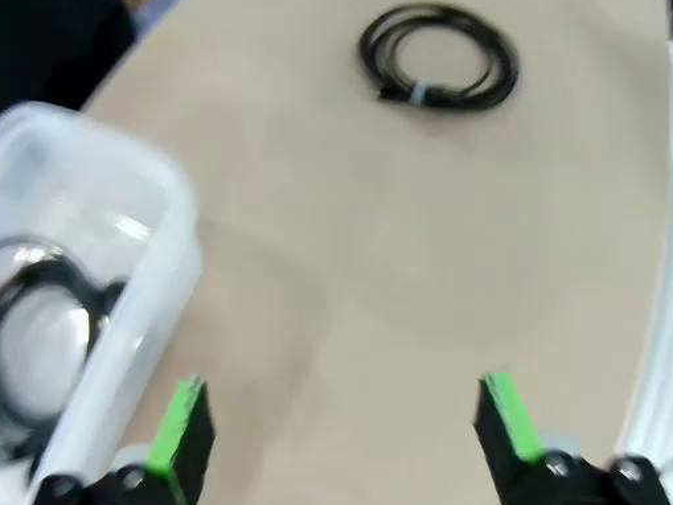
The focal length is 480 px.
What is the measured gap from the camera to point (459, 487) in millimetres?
320

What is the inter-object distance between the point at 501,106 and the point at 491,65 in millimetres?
54

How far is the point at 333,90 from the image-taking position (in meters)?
0.447

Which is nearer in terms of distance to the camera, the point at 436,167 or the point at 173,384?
the point at 173,384

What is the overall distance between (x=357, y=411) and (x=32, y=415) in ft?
0.893

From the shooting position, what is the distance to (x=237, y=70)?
0.462 m

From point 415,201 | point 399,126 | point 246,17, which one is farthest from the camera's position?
point 246,17

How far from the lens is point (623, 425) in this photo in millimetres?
328

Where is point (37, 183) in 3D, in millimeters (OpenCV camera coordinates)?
(-269, -62, 370)

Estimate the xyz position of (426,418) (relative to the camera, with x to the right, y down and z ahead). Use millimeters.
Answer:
(67, 124, 339)

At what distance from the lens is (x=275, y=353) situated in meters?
0.360

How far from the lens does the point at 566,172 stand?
0.410 metres

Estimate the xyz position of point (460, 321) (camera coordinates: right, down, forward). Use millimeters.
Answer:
(97, 54, 364)

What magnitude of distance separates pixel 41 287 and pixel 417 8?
0.474 metres

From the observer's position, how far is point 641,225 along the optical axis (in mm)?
389

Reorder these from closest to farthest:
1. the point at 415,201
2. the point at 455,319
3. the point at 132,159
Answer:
the point at 132,159 < the point at 455,319 < the point at 415,201

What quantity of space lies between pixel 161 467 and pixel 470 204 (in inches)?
13.91

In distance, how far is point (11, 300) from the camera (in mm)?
352

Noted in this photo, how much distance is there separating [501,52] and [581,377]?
33.1cm

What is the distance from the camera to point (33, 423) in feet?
1.051

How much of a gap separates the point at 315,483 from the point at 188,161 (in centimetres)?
29.7

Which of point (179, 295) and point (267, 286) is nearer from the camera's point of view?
point (179, 295)

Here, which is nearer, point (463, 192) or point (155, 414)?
point (155, 414)
